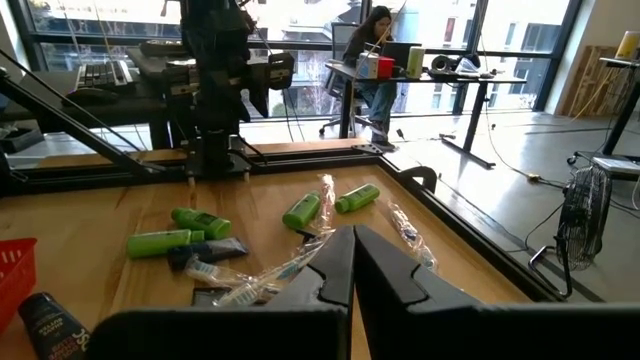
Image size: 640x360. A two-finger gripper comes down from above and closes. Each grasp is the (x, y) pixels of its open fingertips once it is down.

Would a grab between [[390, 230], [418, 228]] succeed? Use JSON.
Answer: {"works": true}

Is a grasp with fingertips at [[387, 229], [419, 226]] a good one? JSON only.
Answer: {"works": true}

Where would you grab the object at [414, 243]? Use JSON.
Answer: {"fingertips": [[394, 242], [429, 238]]}

